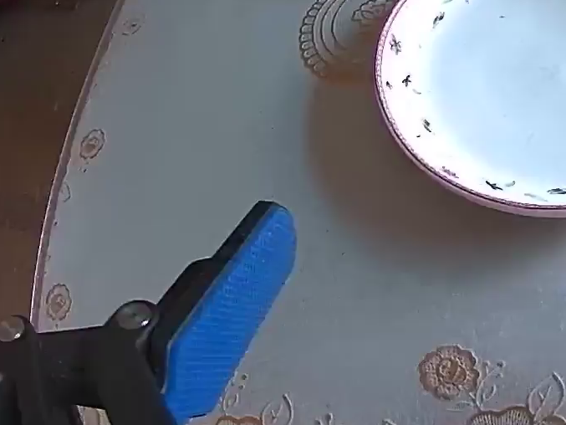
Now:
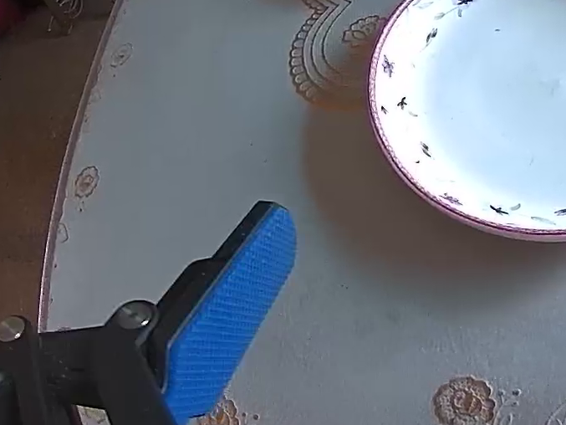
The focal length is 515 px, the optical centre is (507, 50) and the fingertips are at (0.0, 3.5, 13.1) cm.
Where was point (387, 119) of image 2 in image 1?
[392, 94]
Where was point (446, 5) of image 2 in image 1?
out of view
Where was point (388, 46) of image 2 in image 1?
[396, 26]
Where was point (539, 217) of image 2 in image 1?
[532, 194]
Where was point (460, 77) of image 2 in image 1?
[464, 59]
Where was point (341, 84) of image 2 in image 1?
[349, 60]
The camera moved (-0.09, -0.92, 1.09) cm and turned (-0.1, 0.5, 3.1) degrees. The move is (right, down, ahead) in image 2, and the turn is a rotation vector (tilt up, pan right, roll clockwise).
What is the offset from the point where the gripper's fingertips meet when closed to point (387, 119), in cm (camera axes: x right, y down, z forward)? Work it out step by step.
Same point in image 1: (392, 94)
Lens distortion: small
With the camera's turn undone = (392, 94) rotated by (0.1, -0.5, -3.1) degrees = (390, 99)
Disparity in y = 99 − 119 = -20 px
Pixels from centre = 99 − 50 = 49 px
Depth = (focal length × move down − pixels from centre × move ahead) / disparity = (515 × (-0.92) − 49 × 1.09) / (-20) = (-473.8 − 53.41) / (-20) = -527.21 / (-20) = 26.4 cm
Right of the camera ≈ -6.3 cm
Down from the camera ≈ 3.7 cm
From the fingertips = (right, down, depth) − fingertips = (-6.3, 3.7, 26.4) − (0.0, 3.5, 13.1) = (-6.3, 0.2, 13.3) cm
Would closing now pinch that exact spot? no
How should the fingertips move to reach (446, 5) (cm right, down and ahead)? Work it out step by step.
Same point in image 1: out of view, so can't triangulate
Depth by eye ≈ 32.1 cm
Right of the camera = (x − centre x) × depth / focal length = (446 − 507) × 32.1 / 515 = -3.8 cm
Down from the camera = (y − centre y) × depth / focal length = (5 − 50) × 32.1 / 515 = -2.8 cm
From the fingertips = (right, down, depth) − fingertips = (-3.8, -2.8, 32.1) − (0.0, 3.5, 13.1) = (-3.8, -6.3, 19.0) cm
Would closing now pinch that exact spot? no
